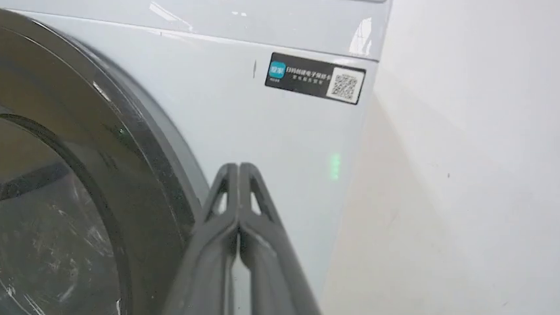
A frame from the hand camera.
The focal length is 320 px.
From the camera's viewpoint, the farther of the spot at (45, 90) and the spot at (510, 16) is the spot at (510, 16).
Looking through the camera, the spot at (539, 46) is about 57 cm away.
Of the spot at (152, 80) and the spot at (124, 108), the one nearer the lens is the spot at (124, 108).
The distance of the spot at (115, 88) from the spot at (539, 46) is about 67 cm.
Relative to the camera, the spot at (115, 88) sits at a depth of 19 cm.
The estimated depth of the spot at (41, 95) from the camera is 20 cm.
